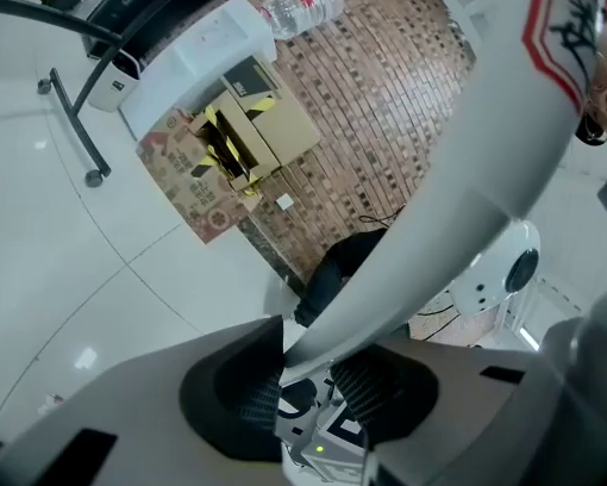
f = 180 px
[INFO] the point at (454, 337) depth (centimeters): 238.2
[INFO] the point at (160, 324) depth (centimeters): 45.1
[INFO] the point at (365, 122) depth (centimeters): 96.6
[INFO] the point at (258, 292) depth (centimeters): 105.5
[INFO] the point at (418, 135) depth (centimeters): 100.5
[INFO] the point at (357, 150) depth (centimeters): 105.2
